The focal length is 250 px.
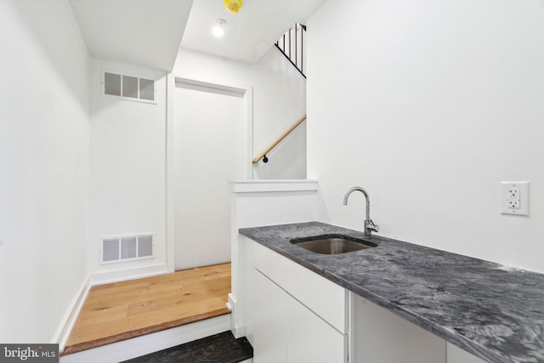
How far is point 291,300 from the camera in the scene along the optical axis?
1144mm

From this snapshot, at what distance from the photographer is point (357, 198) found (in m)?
1.60

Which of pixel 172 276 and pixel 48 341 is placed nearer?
pixel 48 341

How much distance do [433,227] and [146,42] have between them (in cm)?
231

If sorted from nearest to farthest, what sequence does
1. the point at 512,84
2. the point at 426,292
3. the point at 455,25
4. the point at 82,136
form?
1. the point at 426,292
2. the point at 512,84
3. the point at 455,25
4. the point at 82,136

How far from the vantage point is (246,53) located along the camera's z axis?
2646mm

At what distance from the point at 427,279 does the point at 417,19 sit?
1202mm

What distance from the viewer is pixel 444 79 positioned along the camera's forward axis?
112 cm

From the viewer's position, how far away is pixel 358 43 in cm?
158

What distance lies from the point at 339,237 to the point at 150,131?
1.97m

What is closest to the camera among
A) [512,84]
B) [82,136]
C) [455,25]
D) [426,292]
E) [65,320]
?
[426,292]

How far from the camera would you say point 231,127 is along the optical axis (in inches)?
111

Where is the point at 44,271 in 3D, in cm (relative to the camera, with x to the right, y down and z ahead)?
(-108, 43, 119)

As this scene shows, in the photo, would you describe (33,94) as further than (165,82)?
No

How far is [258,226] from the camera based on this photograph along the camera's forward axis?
171 cm

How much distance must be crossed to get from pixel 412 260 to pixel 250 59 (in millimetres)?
2555

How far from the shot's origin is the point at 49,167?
127cm

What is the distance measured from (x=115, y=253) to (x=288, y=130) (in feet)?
7.16

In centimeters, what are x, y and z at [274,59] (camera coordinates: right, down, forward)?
(4, -148, 302)

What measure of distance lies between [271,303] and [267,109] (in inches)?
87.3

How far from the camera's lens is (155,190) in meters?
2.41

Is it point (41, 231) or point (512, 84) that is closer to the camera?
point (512, 84)

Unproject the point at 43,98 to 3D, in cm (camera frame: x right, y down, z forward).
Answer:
(-108, -40, 119)
